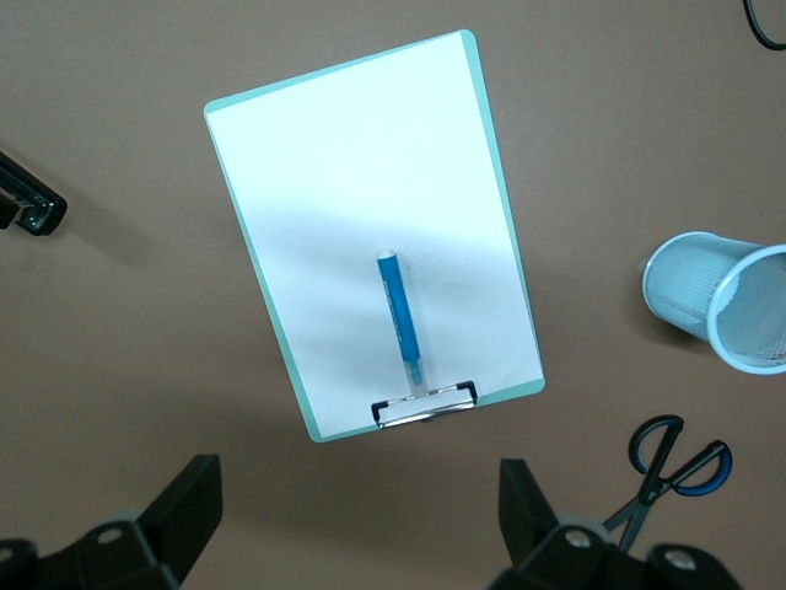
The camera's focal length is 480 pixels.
Query: If a cloth is pulled across the picture starting from the left edge, which gets covered first: the cup @ 714,285 or the blue marker @ 386,257?
Result: the blue marker
Query: If I pad the canvas so the cup @ 714,285 ends up centred, which side needs the extra padding, left or right?
Result: right
Query: Would the claim 'the scissors @ 656,486 sits to the left of the blue marker @ 386,257 from the camera's view' be accurate?
Result: no
Query: Shifting the gripper to the camera's left: is that moving closer to the scissors @ 656,486?
Result: no
Query: If detections are sorted by top-left-origin y in descending order, which comes first, the cup @ 714,285 or the scissors @ 656,486?
Result: the scissors
Query: In pixel coordinates with the origin at the top-left and y increasing downward, which has the larger y value: the cup @ 714,285 or the scissors @ 656,486?
Result: the scissors
